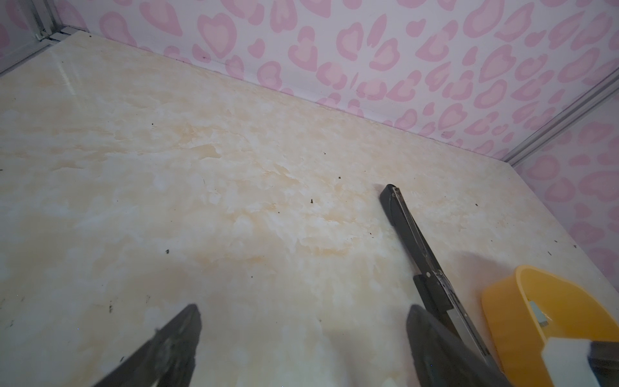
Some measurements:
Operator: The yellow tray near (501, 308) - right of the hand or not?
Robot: yes
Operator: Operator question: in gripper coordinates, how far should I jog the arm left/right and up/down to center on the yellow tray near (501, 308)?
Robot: right 0.262 metres / down 0.163 metres
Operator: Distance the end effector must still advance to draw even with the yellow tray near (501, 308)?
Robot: ~0.123 metres
